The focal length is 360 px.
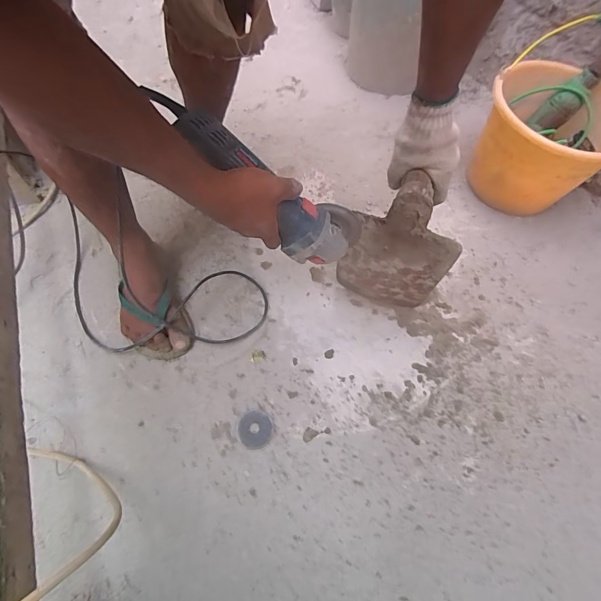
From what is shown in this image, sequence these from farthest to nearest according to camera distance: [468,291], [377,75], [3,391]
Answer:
[377,75], [468,291], [3,391]

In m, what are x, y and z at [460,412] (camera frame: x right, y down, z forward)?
(0.266, 0.186, 0.595)

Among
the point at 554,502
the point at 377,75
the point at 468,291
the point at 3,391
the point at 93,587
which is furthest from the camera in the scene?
the point at 377,75

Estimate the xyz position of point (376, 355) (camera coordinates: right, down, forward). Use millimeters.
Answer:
(135, 98, 641)

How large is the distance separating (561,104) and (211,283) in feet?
2.639

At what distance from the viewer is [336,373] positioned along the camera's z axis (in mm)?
627

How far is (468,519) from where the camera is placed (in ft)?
1.706

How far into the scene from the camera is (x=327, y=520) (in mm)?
518

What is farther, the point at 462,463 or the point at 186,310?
the point at 186,310

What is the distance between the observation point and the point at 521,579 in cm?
48.5

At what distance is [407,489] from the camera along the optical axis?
541mm

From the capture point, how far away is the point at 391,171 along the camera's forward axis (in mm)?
523

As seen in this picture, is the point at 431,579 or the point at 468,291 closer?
the point at 431,579

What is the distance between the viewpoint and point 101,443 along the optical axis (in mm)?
560

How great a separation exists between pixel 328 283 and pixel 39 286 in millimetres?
565

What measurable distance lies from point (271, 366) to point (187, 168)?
14.91 inches

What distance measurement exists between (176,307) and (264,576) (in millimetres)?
434

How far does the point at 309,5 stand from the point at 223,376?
141.4cm

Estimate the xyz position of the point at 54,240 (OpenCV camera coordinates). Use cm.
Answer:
(-50.8, -12.5, 73.9)

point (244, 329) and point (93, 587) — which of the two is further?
point (244, 329)

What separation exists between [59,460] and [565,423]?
0.797 meters

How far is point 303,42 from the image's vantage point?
1.170 meters

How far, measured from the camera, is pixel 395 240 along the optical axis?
518mm
